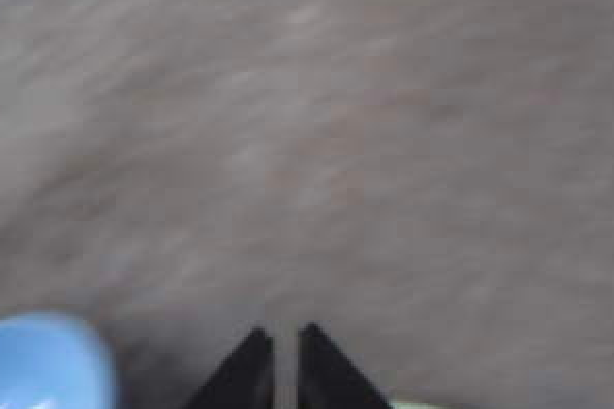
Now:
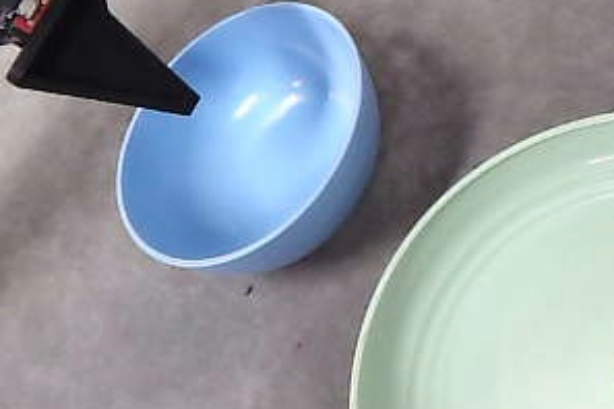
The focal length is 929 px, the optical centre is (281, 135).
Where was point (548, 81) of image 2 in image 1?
hidden
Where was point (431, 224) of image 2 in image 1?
out of view
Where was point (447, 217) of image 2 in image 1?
out of view
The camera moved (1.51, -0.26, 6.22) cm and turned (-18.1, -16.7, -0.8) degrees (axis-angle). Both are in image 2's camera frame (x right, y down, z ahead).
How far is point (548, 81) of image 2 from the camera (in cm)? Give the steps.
Same point in image 1: hidden, so can't triangulate
Depth ≈ 40.2 cm
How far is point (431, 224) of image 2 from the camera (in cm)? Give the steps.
Same point in image 1: out of view, so can't triangulate
Depth ≈ 36.6 cm
